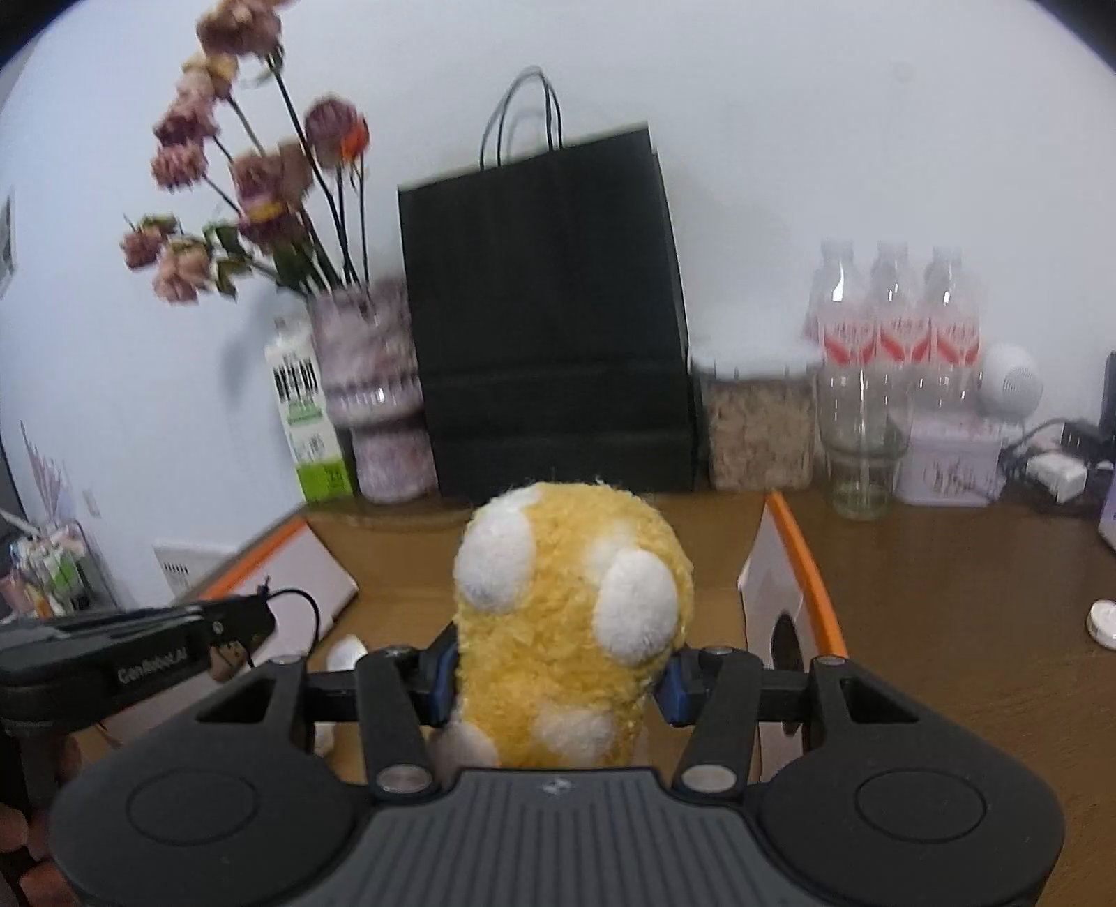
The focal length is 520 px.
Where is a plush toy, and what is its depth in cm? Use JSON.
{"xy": [575, 584], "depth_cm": 9.4}
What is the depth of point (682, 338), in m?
0.41
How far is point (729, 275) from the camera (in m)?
0.47
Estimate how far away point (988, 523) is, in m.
0.32
